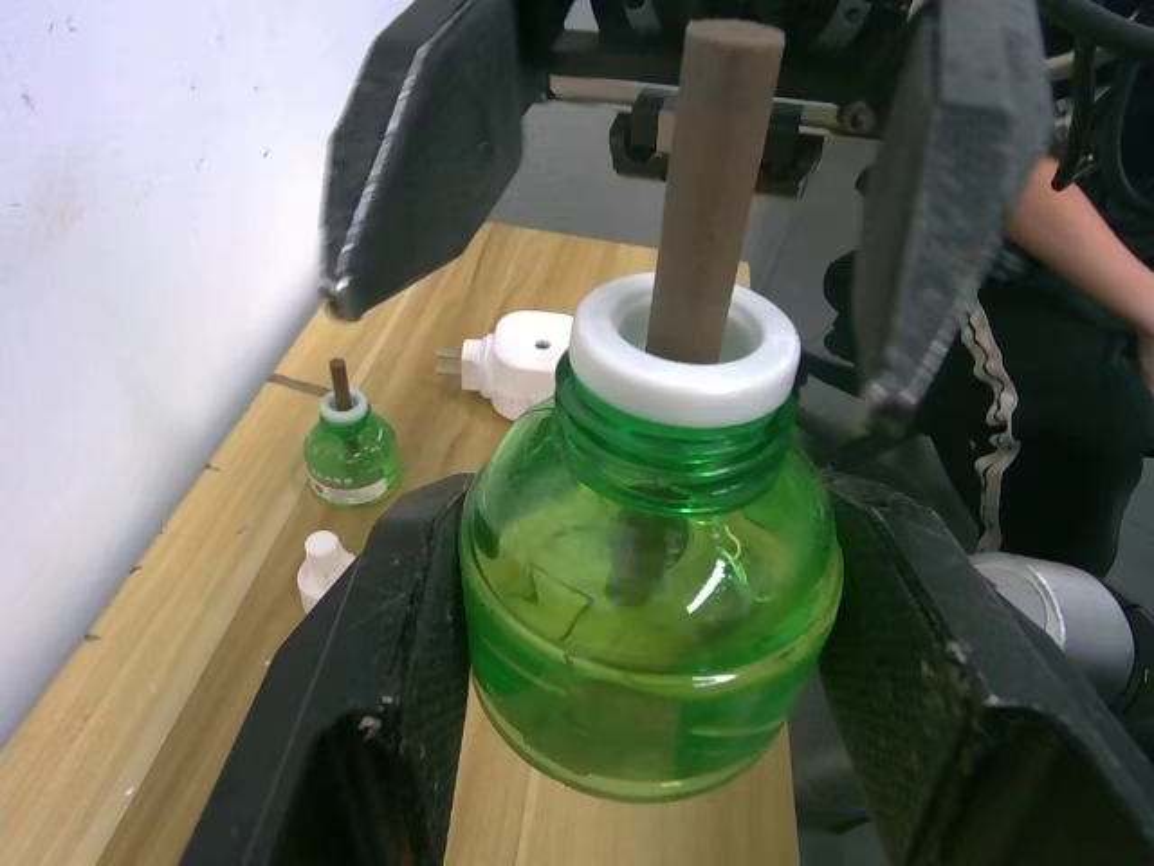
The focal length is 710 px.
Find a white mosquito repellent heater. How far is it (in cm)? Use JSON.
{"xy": [525, 356], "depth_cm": 36.1}
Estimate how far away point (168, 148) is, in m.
0.302
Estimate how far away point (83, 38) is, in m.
0.248
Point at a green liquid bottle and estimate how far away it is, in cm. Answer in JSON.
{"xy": [651, 614], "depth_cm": 6.8}
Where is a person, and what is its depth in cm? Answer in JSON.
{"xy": [1066, 345], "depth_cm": 87.4}
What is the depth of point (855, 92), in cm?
11.2
